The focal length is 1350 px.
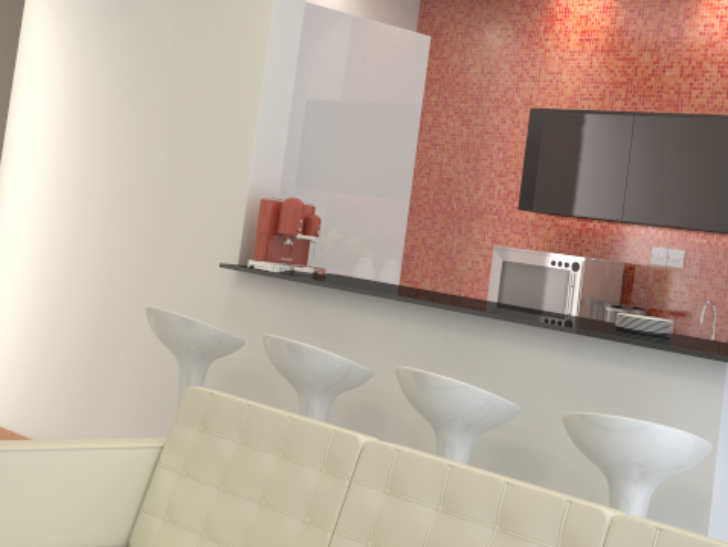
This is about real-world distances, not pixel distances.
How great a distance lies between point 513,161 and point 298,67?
2.92 metres

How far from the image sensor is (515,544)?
3155 millimetres

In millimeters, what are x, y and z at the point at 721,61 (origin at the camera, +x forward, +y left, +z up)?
(8037, -2146, 1267)

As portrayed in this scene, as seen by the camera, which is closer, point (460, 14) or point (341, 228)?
point (341, 228)

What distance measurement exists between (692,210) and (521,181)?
1.61 m

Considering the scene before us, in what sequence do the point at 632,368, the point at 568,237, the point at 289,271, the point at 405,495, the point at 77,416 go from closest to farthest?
the point at 405,495
the point at 632,368
the point at 289,271
the point at 77,416
the point at 568,237

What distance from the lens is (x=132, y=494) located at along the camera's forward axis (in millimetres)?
4058

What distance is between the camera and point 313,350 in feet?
16.6

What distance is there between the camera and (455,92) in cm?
957

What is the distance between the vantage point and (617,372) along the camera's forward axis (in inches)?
186

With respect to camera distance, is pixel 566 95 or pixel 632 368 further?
pixel 566 95

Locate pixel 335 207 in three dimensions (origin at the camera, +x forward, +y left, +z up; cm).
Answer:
(685, 15, 34)

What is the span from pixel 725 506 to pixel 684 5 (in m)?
4.53

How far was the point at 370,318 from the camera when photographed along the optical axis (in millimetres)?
5602

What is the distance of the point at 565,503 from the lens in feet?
10.2

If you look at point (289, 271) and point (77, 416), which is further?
point (77, 416)

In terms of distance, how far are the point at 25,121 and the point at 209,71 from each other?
67.7 inches

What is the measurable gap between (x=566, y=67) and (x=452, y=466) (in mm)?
5914

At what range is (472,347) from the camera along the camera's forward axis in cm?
520

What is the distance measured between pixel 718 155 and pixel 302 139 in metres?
2.50

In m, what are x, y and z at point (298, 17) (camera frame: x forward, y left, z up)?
(6.31, 0.31, 1.21)

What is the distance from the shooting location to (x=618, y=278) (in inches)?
329

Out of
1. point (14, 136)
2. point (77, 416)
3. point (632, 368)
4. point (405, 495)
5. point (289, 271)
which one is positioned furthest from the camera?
point (14, 136)
